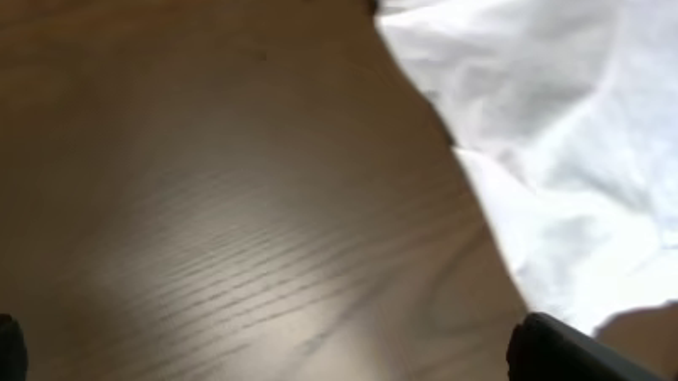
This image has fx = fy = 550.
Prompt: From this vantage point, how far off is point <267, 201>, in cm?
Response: 29.1 cm

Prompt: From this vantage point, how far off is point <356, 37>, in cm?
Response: 28.3 cm

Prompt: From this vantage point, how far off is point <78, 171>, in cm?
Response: 25.2 cm

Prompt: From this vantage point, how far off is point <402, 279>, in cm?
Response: 33.4 cm

